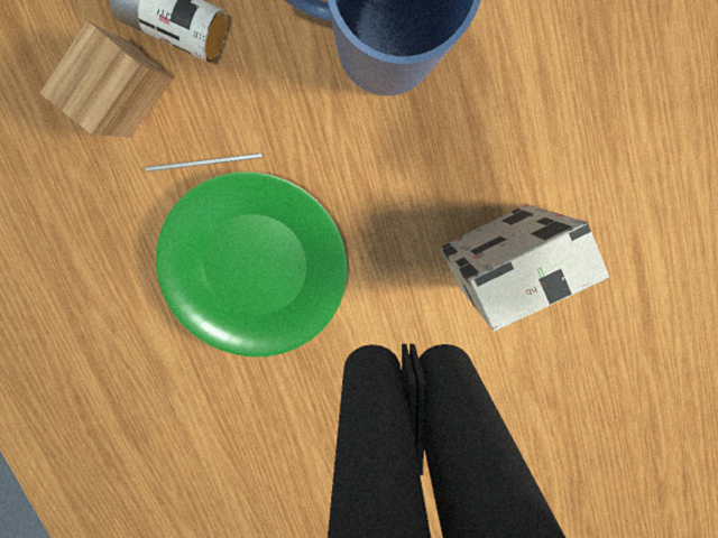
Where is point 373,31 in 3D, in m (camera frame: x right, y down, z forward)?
(0.009, -0.159, 0.301)

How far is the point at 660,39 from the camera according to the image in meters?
0.307

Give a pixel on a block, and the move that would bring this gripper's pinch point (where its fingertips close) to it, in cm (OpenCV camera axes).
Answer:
[106, 83], offset (-16.1, -13.7, 15.9)

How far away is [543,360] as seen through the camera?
1.197 ft

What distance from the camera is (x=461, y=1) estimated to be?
22.7 centimetres

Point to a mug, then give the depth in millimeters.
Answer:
(393, 37), 302 millimeters

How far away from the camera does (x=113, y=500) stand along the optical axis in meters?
0.396

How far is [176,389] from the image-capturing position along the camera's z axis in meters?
0.370

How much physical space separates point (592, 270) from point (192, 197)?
10.30 inches

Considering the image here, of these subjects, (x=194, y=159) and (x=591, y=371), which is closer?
(x=194, y=159)

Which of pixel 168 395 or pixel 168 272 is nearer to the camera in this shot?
pixel 168 272

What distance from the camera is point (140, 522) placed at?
1.320 ft

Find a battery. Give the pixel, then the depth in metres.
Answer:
(177, 22), 0.274 metres

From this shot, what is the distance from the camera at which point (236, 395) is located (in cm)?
37.2

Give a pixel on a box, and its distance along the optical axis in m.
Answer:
(524,263), 0.249 m

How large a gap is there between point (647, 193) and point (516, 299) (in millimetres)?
164

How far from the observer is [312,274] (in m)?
0.339

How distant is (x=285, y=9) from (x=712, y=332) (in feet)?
1.328

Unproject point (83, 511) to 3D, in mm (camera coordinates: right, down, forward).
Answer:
(-244, 215, 399)

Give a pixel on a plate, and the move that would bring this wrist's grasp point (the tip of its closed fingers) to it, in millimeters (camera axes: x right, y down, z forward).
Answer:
(251, 265), offset (-93, -31, 233)

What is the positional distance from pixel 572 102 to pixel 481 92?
65 mm

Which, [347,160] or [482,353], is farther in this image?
[482,353]
